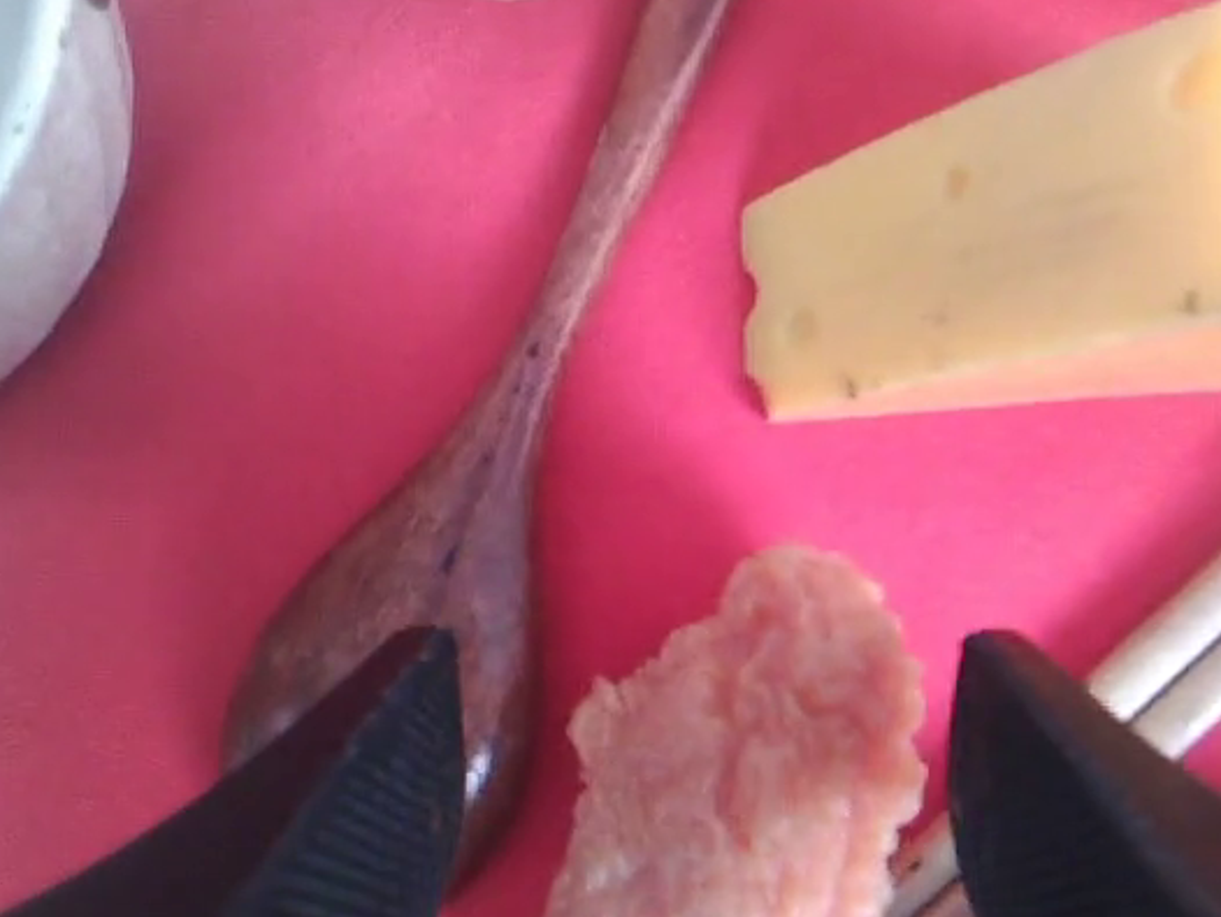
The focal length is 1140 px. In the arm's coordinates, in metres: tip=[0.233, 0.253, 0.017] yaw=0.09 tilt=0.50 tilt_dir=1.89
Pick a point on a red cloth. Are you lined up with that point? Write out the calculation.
Red cloth: pixel (367, 135)
Spot straight below the gripper: (724, 702)
Gap right in the picture ≈ -0.058 m
Gap up in the picture ≈ 0.079 m
Picture right, in the arm's axes = (cos(yaw), sin(yaw)) = (cos(0.09), sin(0.09)) = (0.996, 0.090)
Picture up, in the arm's axes = (-sin(yaw), cos(yaw)) = (-0.090, 0.996)
Move = gap right × picture right + gap up × picture up = -0.058 × (0.996, 0.090) + 0.079 × (-0.090, 0.996) = (-0.065, 0.073) m
Goal = tip + move = (0.233, 0.253) + (-0.065, 0.073) = (0.168, 0.326) m
Length of the move = √((-0.065)² + 0.073²) = 0.098 m
Lined up (within 0.02 m)? 0.098 ≥ 0.02, so no
